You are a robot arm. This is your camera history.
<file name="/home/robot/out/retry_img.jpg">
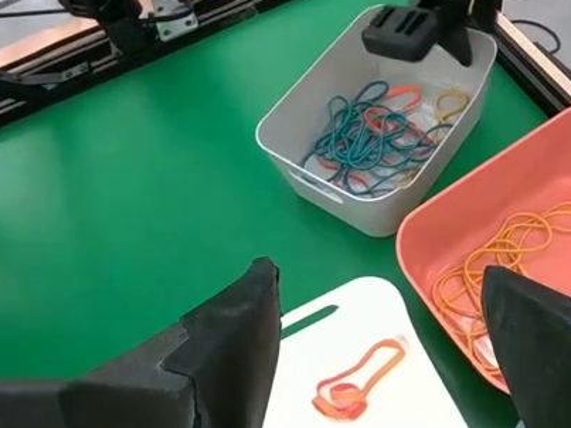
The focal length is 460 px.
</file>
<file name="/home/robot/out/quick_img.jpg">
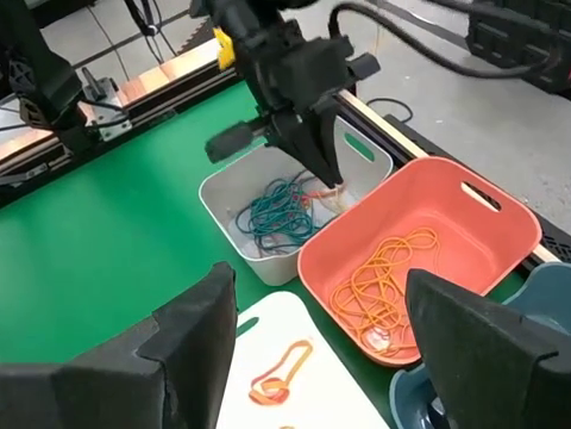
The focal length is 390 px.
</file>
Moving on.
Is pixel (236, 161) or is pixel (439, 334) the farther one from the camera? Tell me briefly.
Pixel (236, 161) is farther.
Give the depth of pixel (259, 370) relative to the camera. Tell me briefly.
Pixel (259, 370) sits about 15.2 in away.
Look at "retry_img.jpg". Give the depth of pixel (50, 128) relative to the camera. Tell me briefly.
23.9 in from the camera.
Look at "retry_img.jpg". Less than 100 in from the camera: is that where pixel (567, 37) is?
yep
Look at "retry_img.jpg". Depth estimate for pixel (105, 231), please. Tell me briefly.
19.5 in, roughly.
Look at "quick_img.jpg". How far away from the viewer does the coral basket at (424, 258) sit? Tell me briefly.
Depth: 17.0 in.
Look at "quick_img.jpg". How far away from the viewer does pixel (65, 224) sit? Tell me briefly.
22.5 in from the camera.
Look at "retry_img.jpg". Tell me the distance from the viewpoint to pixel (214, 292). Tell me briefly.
16.7 in or so.
